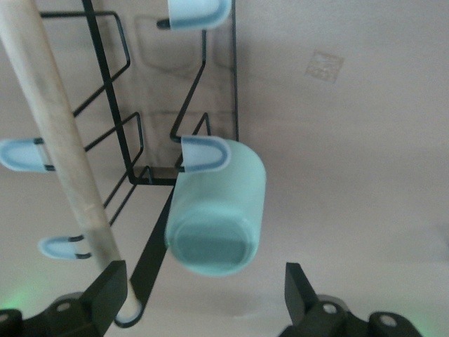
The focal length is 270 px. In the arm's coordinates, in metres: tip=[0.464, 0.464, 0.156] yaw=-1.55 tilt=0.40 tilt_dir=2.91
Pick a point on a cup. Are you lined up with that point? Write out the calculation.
Cup: at (212, 231)
Where the gripper would land: (212, 249)
Offset right in the image ≈ 0.001 m
Offset up in the image ≈ 0.015 m
Image right, in the arm's axes = (cos(yaw), sin(yaw)) = (cos(-1.55), sin(-1.55)) = (0.021, -1.000)
Image up, in the arm's axes = (-sin(yaw), cos(yaw)) = (1.000, 0.021)
Move = offset right * image right + offset up * image up = 0.001 * (0.021, -1.000) + 0.015 * (1.000, 0.021) = (0.015, -0.001) m
Target = tip + move = (0.464, 0.464) + (0.015, -0.001) = (0.479, 0.463) m
Length of the move = sqrt(0.015^2 + (-0.001)^2) = 0.015 m
Lined up (within 0.02 m)? 0.015 < 0.02, so yes
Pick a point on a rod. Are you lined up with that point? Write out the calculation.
Rod: at (22, 31)
Where the gripper would land: (212, 249)
Offset right in the image ≈ -0.056 m
Offset up in the image ≈ 0.128 m
Image right, in the arm's axes = (cos(yaw), sin(yaw)) = (cos(-1.55), sin(-1.55)) = (0.021, -1.000)
Image up, in the arm's axes = (-sin(yaw), cos(yaw)) = (1.000, 0.021)
Move = offset right * image right + offset up * image up = -0.056 * (0.021, -1.000) + 0.128 * (1.000, 0.021) = (0.127, 0.059) m
Target = tip + move = (0.464, 0.464) + (0.127, 0.059) = (0.591, 0.523) m
Length of the move = sqrt(0.127^2 + 0.059^2) = 0.140 m
Lined up (within 0.02 m)? 0.140 >= 0.02, so no
